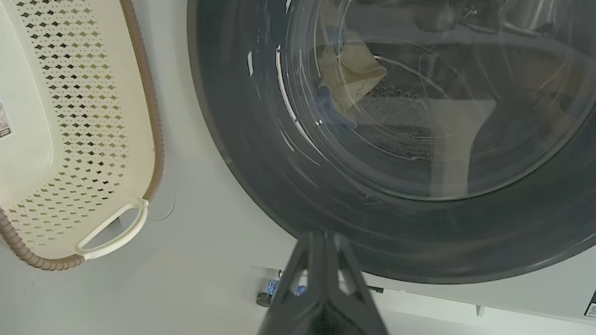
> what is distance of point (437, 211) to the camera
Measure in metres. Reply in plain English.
Along the camera's viewing axis, point (437, 211) is 0.447 metres out.
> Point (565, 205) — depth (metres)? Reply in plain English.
In this image, the depth of point (565, 205) is roughly 0.375 metres.
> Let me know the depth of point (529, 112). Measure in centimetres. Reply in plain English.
Seen from the camera, point (529, 112) lies at a depth of 39.5 centimetres.
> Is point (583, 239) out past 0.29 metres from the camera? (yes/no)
yes
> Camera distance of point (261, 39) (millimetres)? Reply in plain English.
Point (261, 39) appears at a camera distance of 438 millimetres.
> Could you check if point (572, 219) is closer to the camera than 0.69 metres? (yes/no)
yes
